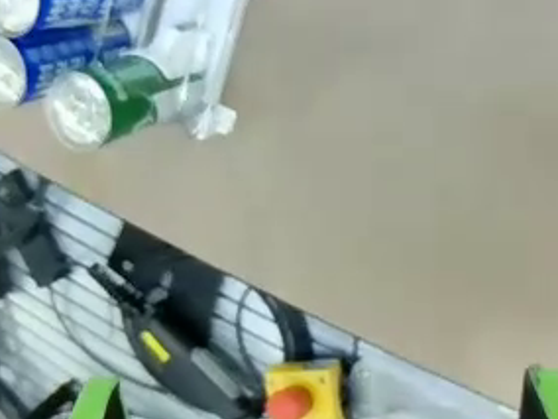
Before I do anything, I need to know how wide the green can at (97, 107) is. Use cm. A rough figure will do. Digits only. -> 5
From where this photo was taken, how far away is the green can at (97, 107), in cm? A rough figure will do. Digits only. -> 43
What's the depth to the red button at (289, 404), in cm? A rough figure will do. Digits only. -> 68
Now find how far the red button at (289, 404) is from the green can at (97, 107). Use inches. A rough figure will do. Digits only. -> 15
